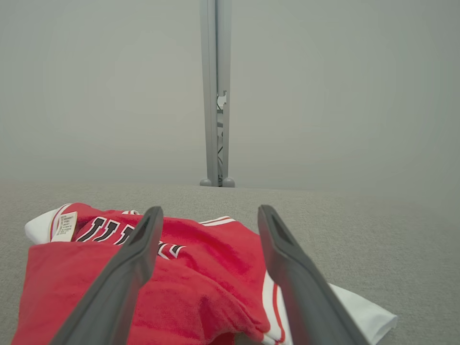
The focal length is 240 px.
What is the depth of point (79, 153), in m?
0.79
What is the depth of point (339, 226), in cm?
33.3
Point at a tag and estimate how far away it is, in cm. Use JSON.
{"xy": [65, 231], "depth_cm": 22.7}
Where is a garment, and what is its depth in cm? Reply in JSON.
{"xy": [210, 298], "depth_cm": 13.9}
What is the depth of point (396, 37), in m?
0.53
